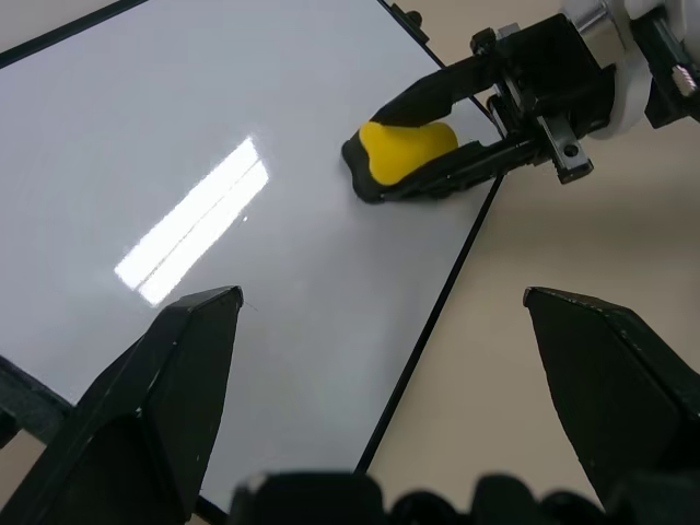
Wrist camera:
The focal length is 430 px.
Say the depth of pixel x=289, y=277. (in mm) Just the number.
178
Which is nearer to us in this shot, pixel x=591, y=362 or the eraser near x=408, y=151?
pixel x=591, y=362
What's the z-distance of pixel x=446, y=93 from the camera? (in mm) Just the number.
206
Report the depth value at pixel x=208, y=95. (in mm) Just the number.
189
Let me know whether pixel x=339, y=219 is farther from the camera than 440 mm. Yes or no?
No.
